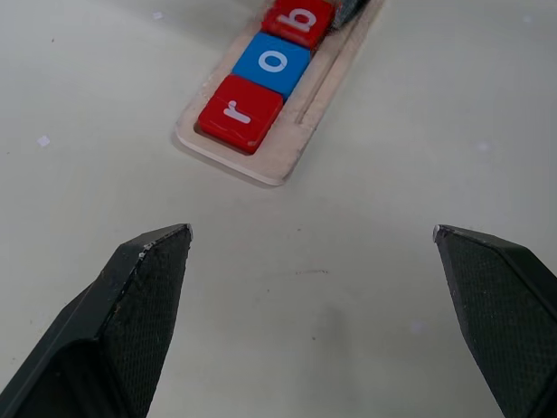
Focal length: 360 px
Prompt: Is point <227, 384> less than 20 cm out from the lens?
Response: yes

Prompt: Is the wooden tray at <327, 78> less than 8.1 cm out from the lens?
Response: no

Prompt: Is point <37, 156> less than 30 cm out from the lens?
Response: yes

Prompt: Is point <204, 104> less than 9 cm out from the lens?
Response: no

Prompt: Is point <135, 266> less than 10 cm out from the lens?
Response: yes

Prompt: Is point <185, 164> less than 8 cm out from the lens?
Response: no

